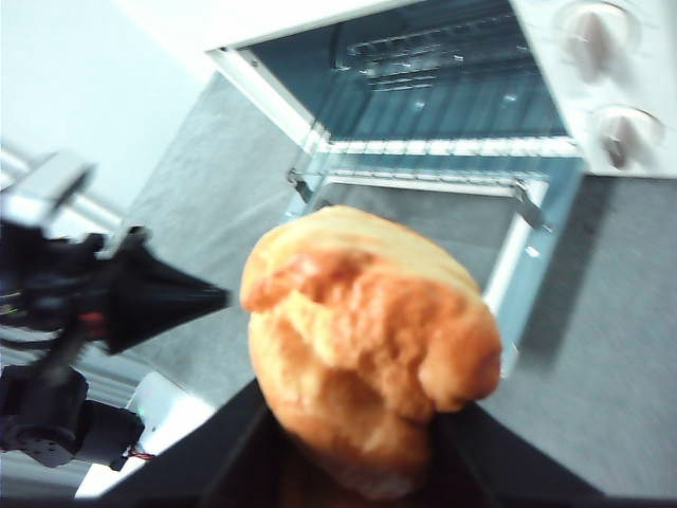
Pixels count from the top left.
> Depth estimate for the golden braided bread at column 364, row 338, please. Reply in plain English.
It's roughly 78 millimeters from the lens.
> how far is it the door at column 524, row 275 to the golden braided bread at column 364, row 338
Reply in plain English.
The distance is about 269 millimeters.
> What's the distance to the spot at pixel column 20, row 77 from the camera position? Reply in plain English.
1276 millimeters or so.
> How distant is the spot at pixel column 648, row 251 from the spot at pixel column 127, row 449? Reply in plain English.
Best guess: 536 millimeters.
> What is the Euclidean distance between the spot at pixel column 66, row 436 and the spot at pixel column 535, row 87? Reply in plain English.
~537 millimeters
